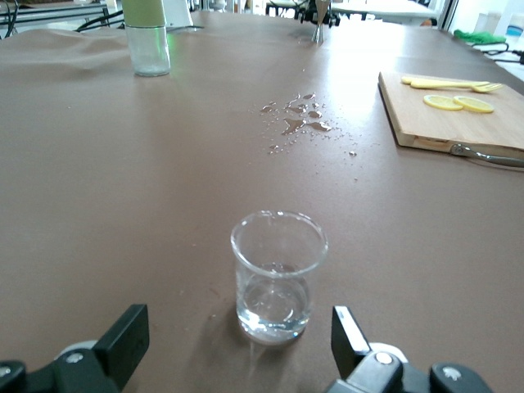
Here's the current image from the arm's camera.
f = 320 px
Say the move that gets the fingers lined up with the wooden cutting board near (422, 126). Translate 0.216m to the right and 0.122m up.
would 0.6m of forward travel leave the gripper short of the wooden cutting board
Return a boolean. False
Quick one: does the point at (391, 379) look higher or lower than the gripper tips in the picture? The point at (391, 379) is lower in the picture.
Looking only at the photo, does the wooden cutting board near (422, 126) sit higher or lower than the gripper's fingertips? In the photo, the wooden cutting board near (422, 126) appears higher than the gripper's fingertips.
